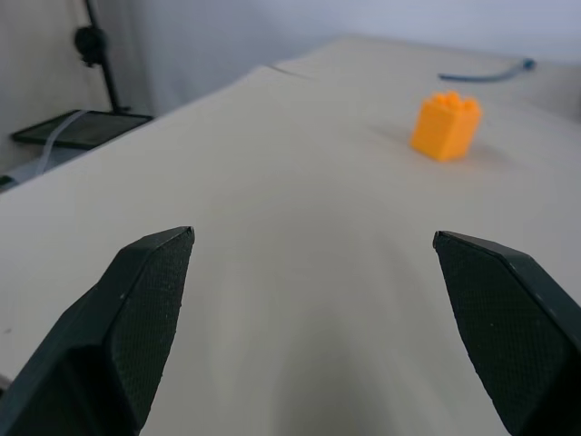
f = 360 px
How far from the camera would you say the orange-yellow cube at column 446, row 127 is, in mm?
283 mm

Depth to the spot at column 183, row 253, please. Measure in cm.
9.7 cm

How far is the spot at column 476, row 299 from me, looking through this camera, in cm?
8.1 cm

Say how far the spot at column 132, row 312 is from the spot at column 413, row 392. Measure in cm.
11.0 cm

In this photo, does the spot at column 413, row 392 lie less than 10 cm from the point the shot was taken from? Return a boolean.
False

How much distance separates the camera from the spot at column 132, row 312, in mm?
63 mm

